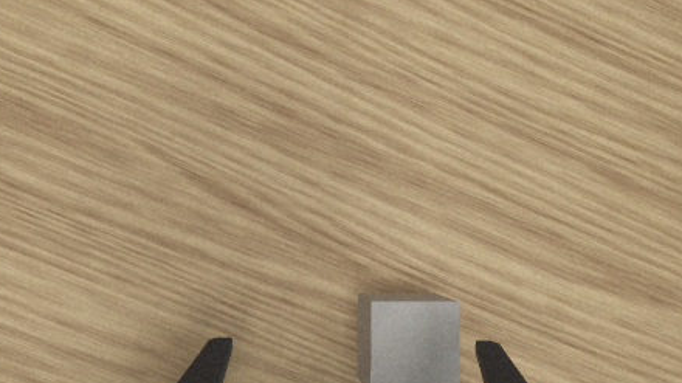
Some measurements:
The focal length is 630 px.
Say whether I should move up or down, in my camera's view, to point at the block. down
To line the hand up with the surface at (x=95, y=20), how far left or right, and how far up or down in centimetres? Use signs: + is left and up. 9.0, 7.1
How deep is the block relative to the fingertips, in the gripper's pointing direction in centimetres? 2.6
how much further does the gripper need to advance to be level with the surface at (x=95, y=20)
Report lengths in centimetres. 8.2
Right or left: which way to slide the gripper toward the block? right
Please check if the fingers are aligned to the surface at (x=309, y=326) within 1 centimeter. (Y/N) N
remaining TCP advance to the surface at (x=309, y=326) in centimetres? 4.8
